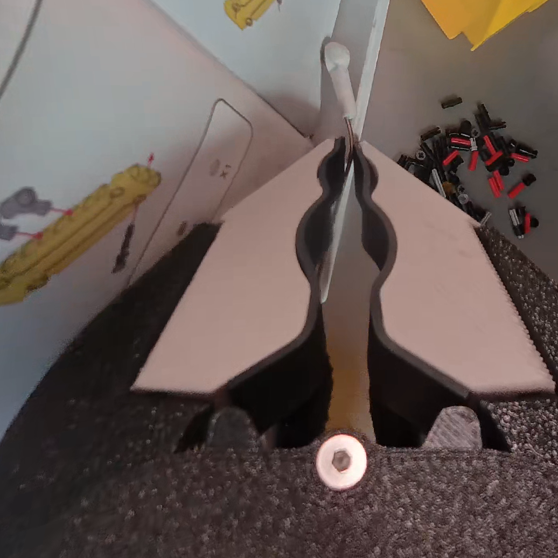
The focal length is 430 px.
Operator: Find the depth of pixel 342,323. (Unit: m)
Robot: About 0.322 metres from the camera.
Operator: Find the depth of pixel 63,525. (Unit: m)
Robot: About 0.059 metres from the camera.
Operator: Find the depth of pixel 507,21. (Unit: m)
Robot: About 0.245 metres from the camera.
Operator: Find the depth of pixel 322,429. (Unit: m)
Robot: About 0.327 metres from the camera.
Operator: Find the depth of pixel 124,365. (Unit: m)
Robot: About 0.076 metres from the camera.
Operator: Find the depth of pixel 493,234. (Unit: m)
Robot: About 0.087 metres from the camera.
